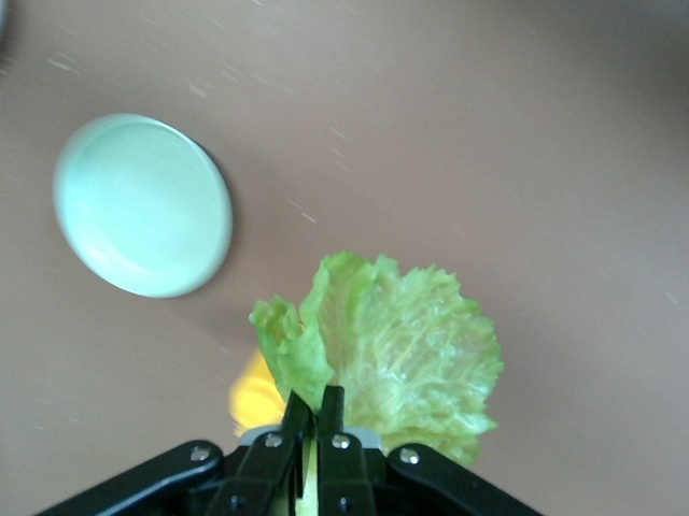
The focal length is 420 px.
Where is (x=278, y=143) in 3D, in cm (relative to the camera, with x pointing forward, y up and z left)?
(44.8, 12.5, 7.4)

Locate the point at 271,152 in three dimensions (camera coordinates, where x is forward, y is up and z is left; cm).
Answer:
(45.1, 11.7, 8.2)

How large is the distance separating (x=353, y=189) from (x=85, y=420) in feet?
1.628

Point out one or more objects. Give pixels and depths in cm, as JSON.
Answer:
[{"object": "yellow bottle", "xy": [256, 399], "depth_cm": 36.7}, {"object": "ruffled green lettuce leaf", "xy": [404, 348], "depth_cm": 16.6}, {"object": "brown table", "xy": [484, 141], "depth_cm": 42.1}]

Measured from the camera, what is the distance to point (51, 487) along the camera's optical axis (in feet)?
2.018

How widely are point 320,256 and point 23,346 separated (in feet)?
1.427

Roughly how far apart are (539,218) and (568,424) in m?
0.250

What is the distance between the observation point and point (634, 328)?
450 millimetres

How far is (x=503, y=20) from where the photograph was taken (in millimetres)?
393

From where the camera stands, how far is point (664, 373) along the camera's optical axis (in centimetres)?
45.8

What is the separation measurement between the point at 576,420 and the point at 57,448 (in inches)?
27.59

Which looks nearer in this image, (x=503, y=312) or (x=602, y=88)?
(x=602, y=88)

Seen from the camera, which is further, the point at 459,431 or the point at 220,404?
the point at 220,404

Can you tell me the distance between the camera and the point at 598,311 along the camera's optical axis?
1.475 feet

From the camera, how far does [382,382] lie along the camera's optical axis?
160 millimetres

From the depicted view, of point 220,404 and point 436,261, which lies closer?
point 436,261

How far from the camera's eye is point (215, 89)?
442 mm

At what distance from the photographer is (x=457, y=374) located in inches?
6.72
